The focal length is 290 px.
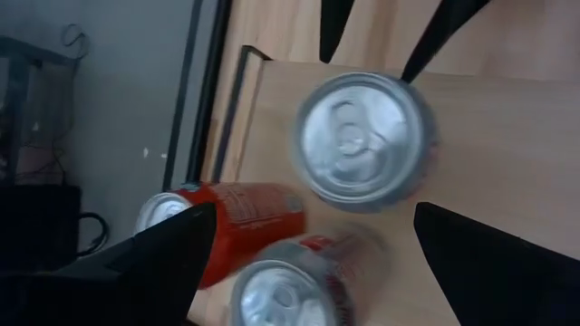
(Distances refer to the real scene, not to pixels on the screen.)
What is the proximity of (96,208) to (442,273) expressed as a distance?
2.44 metres

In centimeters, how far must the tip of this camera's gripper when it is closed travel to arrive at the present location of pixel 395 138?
4.3

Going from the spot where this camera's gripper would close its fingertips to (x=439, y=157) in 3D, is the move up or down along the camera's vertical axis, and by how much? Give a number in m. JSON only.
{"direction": "up", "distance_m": 0.025}

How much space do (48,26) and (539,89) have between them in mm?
3473

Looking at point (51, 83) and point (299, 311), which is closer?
point (299, 311)

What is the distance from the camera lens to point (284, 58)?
44.6 cm

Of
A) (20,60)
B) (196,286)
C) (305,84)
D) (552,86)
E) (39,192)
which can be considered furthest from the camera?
(20,60)

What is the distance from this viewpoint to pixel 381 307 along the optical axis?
226 mm

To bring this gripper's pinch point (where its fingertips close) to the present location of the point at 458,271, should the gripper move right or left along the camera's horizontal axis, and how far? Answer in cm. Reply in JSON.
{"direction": "right", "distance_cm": 3.8}

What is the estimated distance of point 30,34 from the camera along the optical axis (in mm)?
2663

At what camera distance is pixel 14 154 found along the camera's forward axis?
219.6 cm

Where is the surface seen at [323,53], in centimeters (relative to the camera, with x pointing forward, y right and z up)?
(17.4, 1.9, 6.7)

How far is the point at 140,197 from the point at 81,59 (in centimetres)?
132.6

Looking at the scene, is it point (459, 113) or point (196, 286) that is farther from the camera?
point (459, 113)

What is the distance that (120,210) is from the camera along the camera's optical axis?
193.3 centimetres

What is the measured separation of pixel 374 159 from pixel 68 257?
245.8cm

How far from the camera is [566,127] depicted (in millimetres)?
182

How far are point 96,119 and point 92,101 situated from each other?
0.518 ft

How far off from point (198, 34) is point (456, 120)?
1831mm

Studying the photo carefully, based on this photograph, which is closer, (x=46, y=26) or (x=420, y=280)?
(x=420, y=280)

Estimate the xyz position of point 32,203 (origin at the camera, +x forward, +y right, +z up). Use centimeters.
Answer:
(188.3, -168.8, -24.6)

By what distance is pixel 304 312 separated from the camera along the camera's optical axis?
0.394ft

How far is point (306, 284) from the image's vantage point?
0.397 feet

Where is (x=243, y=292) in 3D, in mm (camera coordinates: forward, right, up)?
(136, -23, -59)

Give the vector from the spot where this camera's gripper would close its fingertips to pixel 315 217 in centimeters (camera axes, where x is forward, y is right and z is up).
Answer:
(14.4, 1.0, -2.6)

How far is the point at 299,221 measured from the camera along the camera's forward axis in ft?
0.80

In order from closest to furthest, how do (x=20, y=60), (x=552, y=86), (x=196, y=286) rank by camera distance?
1. (x=196, y=286)
2. (x=552, y=86)
3. (x=20, y=60)
